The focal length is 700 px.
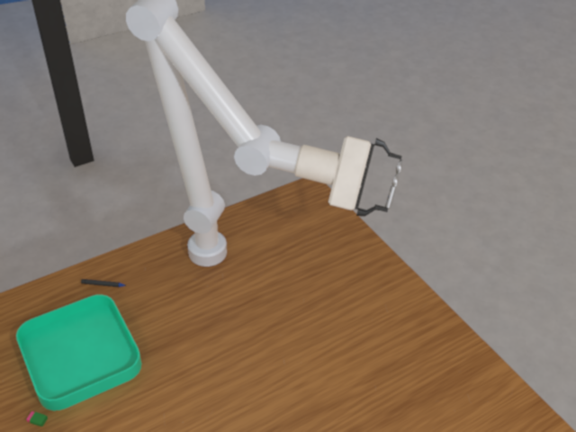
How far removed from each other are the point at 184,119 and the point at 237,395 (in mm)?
482

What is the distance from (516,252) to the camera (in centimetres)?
269.1

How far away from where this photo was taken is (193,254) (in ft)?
4.605

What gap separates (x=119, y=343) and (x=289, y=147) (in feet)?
1.559

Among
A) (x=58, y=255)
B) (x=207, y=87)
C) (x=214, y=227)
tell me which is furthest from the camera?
(x=58, y=255)

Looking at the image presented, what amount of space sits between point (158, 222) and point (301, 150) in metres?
1.715

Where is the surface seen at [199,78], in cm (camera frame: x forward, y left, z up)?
(111.9, 14.1, 21.9)

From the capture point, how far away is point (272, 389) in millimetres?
1209

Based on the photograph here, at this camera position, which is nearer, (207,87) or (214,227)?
(207,87)

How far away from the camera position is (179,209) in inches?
111.57

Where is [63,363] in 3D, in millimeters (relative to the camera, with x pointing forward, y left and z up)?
(1236, 396, -259)

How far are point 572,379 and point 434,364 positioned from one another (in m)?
1.240

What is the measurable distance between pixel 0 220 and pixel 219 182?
880 mm

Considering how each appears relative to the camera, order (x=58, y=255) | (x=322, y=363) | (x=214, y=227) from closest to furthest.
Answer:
1. (x=322, y=363)
2. (x=214, y=227)
3. (x=58, y=255)

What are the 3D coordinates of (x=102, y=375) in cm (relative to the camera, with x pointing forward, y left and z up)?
(121.8, 32.3, -27.7)

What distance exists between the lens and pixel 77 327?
1.295 metres

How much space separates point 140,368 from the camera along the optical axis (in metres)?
1.233

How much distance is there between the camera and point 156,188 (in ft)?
9.599

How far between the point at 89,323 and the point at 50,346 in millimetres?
79

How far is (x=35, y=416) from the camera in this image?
1.149 m

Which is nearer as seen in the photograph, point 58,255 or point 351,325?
point 351,325

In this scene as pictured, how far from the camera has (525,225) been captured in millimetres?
2804
